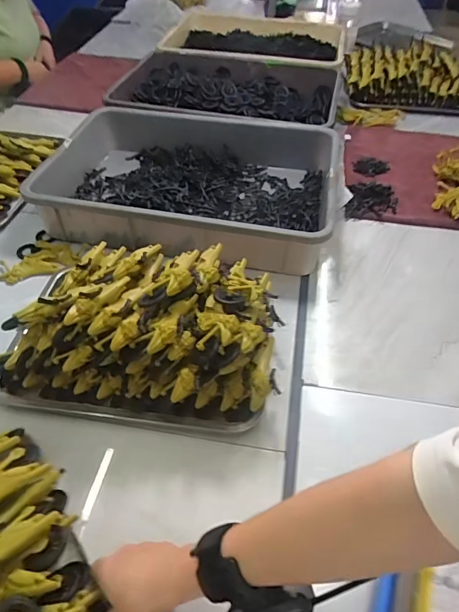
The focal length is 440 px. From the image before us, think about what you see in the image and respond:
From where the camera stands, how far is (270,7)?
146.0cm

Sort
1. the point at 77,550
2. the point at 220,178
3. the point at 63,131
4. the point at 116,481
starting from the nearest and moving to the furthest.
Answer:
the point at 77,550
the point at 116,481
the point at 220,178
the point at 63,131

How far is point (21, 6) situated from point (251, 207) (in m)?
1.02

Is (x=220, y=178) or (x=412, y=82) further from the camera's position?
(x=412, y=82)

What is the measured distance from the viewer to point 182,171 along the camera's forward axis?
0.85 metres

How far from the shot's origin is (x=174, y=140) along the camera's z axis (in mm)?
919

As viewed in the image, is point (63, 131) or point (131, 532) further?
point (63, 131)

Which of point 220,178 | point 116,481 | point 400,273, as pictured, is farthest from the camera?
point 220,178

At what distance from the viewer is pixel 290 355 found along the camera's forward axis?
0.62 meters

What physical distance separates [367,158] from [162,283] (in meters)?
0.67

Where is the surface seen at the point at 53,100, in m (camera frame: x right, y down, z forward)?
(-0.432, -0.505, 1.086)

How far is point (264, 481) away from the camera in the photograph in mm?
511

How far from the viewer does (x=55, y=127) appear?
116.7 centimetres

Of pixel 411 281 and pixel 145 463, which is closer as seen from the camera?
pixel 145 463

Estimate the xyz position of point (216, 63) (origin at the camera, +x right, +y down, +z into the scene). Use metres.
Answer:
(-0.034, -0.610, 1.110)

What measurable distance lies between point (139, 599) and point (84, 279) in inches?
14.81

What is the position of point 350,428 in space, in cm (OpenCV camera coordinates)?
(16.2, 16.5, 59.3)

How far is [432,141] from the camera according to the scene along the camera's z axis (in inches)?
42.35

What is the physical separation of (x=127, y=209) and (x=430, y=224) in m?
0.57

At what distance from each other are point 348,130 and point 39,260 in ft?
2.57

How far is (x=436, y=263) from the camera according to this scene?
760mm

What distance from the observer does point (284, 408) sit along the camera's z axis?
57.4 centimetres

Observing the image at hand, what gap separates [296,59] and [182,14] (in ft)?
1.55
